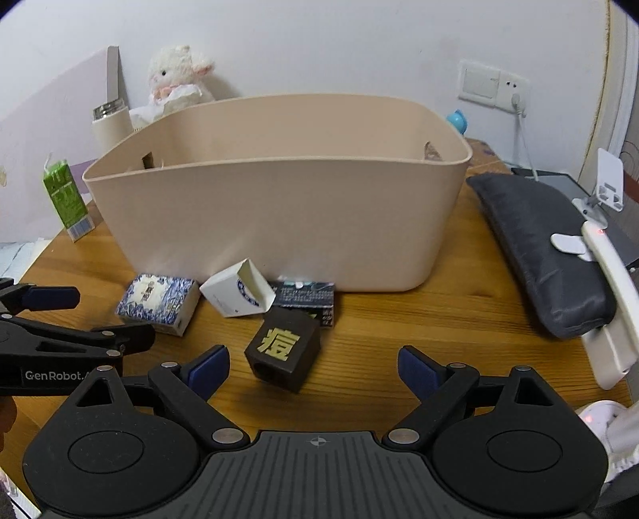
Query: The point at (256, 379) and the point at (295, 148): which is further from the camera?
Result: point at (295, 148)
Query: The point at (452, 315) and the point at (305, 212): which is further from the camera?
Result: point at (452, 315)
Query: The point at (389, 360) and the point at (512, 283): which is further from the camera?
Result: point at (512, 283)
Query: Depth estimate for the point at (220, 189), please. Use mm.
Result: 158
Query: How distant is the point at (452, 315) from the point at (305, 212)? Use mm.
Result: 140
